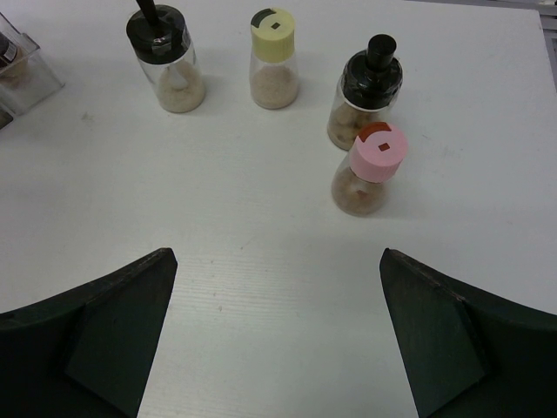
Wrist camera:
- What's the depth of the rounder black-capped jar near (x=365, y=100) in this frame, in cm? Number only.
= 33.2
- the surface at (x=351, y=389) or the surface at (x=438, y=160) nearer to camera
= surface at (x=351, y=389)
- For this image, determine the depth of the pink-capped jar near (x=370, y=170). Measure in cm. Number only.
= 30.3
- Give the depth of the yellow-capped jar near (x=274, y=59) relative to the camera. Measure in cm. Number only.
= 36.8
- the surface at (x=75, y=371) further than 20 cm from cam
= No.
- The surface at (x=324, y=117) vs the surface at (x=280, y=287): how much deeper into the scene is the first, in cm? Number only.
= 7.6
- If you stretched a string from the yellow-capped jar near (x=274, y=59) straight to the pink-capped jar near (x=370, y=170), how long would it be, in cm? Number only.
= 16.5
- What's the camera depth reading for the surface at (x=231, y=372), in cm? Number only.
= 33.2
